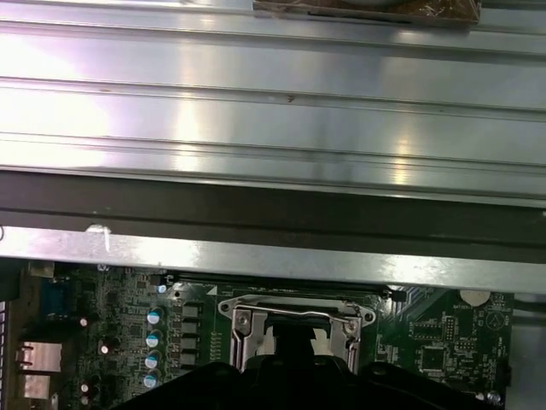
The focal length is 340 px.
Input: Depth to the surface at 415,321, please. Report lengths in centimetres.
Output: 22.4 centimetres
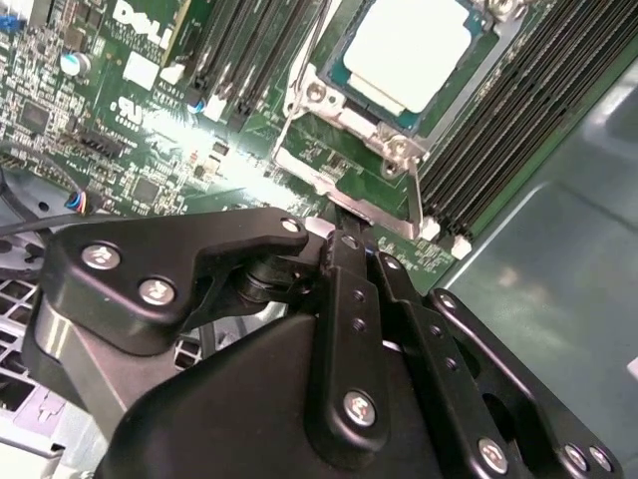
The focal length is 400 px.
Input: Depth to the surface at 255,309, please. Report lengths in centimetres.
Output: 10.9 centimetres
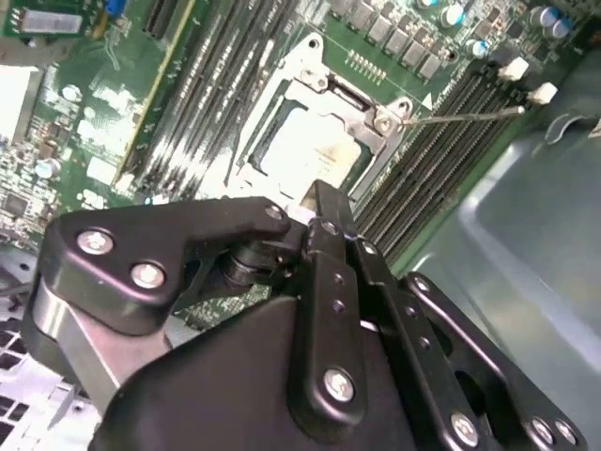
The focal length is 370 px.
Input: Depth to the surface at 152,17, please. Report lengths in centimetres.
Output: 16.7 centimetres
